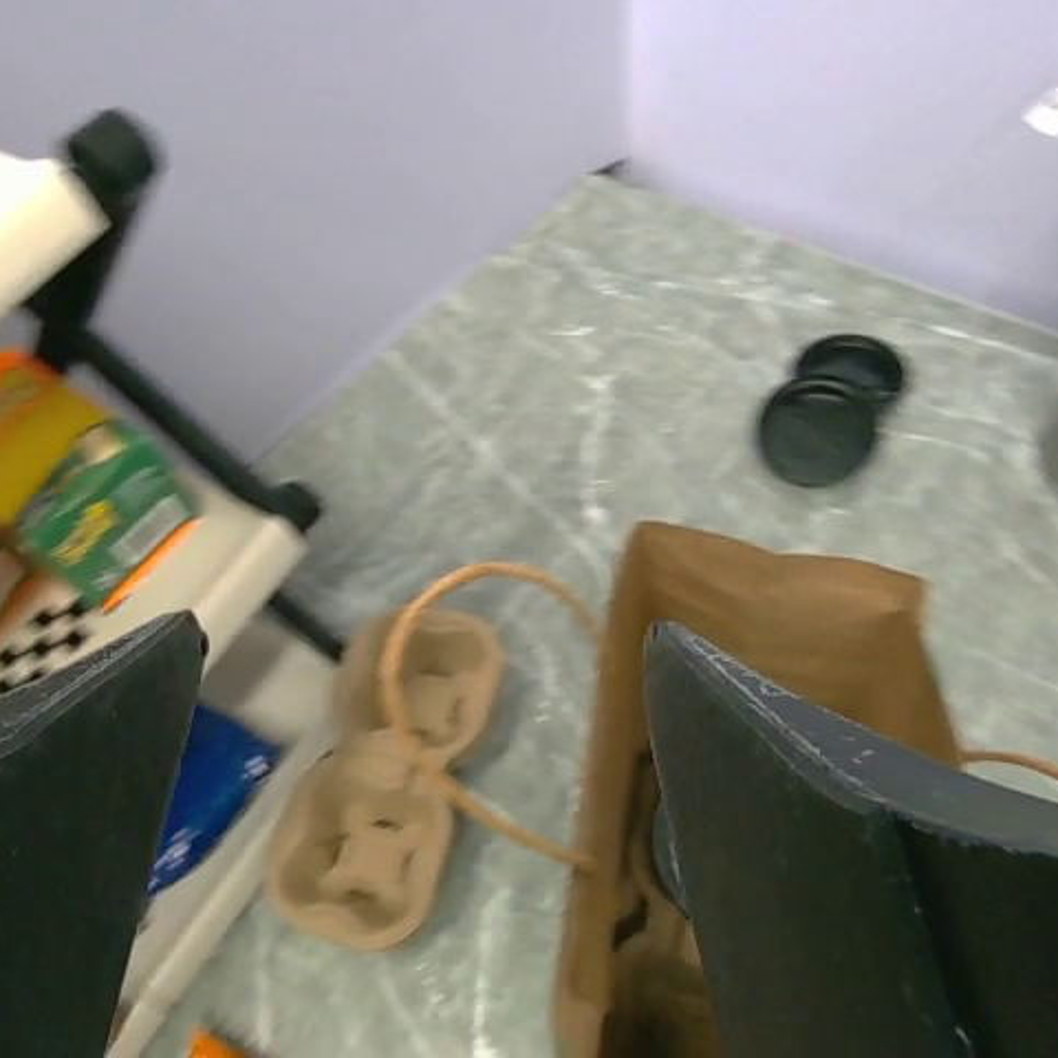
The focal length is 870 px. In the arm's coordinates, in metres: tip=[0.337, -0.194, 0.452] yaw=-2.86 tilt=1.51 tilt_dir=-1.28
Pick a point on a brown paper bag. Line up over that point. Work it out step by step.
Brown paper bag: pixel (832, 627)
Where the gripper would land: (565, 1005)
Offset right in the picture ≈ 0.130 m
Offset up in the picture ≈ 0.107 m
Picture right, in the arm's axes = (cos(yaw), sin(yaw)) = (cos(-2.86), sin(-2.86)) = (-0.961, -0.278)
Picture up, in the arm's axes = (-sin(yaw), cos(yaw)) = (0.278, -0.961)
Move = offset right × picture right + offset up × picture up = 0.130 × (-0.961, -0.278) + 0.107 × (0.278, -0.961) = (-0.095, -0.139) m
Goal = tip + move = (0.337, -0.194) + (-0.095, -0.139) = (0.242, -0.333) m
Distance to move = √((-0.095)² + (-0.139)²) = 0.168 m
Already lined up (within 0.02 m)? 0.168 ≥ 0.02, so no
